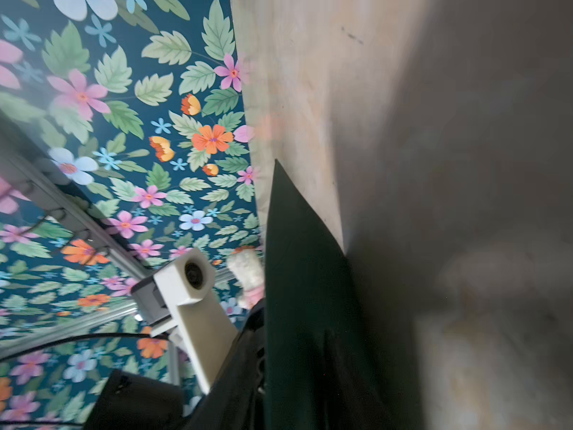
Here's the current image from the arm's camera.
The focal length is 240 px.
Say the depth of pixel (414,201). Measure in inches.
3.6
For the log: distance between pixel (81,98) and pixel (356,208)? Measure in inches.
18.2
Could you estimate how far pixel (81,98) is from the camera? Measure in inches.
14.4
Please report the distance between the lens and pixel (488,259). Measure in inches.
2.7
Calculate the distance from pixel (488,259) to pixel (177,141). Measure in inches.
20.8
